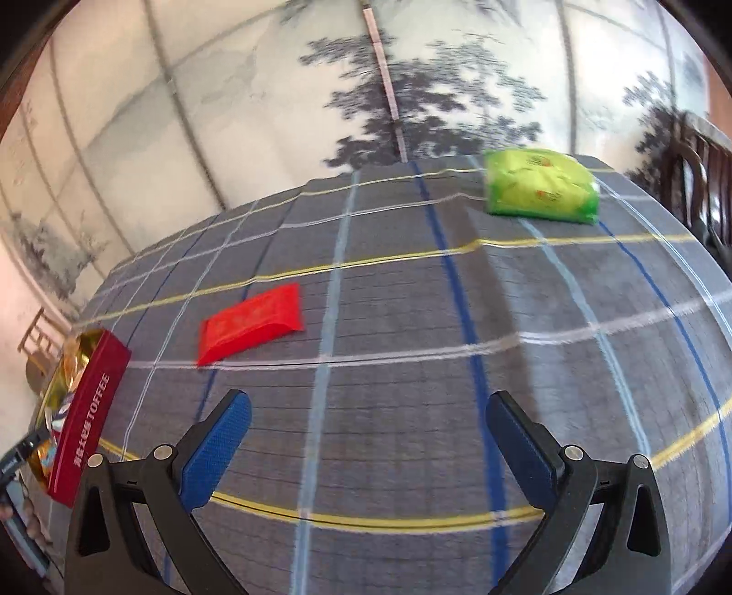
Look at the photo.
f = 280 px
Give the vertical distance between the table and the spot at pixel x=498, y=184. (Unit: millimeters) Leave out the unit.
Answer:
38
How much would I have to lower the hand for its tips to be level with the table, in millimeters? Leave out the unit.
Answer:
42
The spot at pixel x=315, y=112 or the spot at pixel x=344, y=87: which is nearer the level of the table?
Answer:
spot at pixel x=315, y=112
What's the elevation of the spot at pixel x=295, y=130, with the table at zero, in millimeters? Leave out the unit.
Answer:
97
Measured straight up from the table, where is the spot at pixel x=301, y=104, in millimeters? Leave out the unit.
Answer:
154
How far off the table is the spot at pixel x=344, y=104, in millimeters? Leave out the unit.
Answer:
125
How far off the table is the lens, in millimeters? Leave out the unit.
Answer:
158
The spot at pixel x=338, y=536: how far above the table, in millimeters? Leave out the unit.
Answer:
0
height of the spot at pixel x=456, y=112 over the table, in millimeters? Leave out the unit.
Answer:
62
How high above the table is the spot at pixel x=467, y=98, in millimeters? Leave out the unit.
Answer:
96
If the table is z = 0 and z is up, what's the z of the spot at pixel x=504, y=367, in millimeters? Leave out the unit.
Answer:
0
